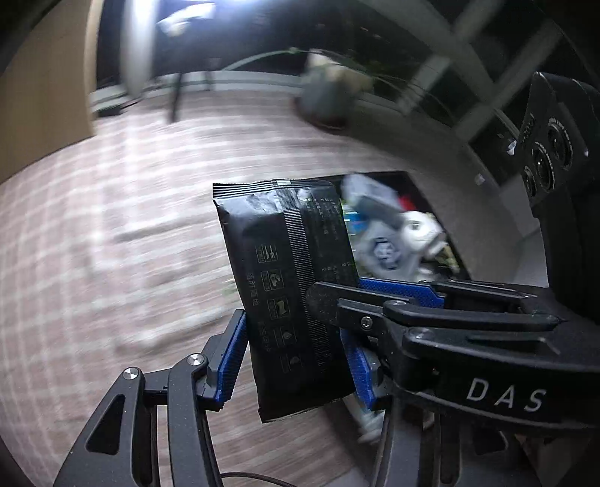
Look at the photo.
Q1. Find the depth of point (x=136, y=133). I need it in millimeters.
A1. Around 262 mm.

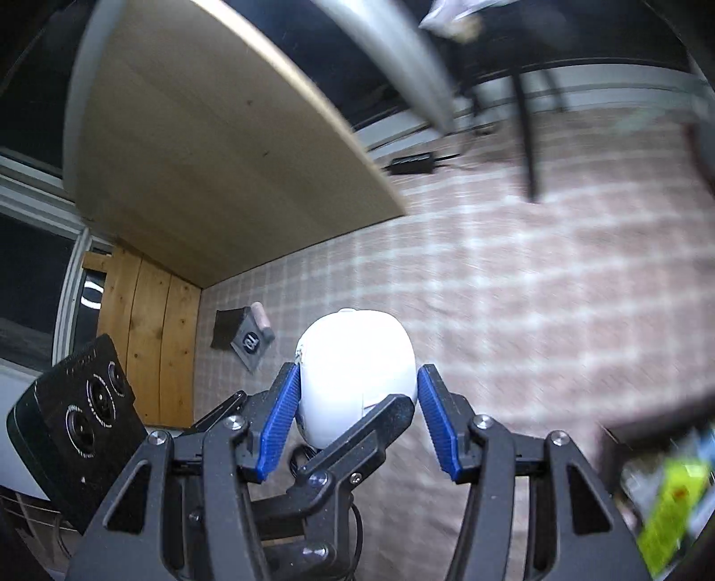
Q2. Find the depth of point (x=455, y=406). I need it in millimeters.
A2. Around 88 mm.

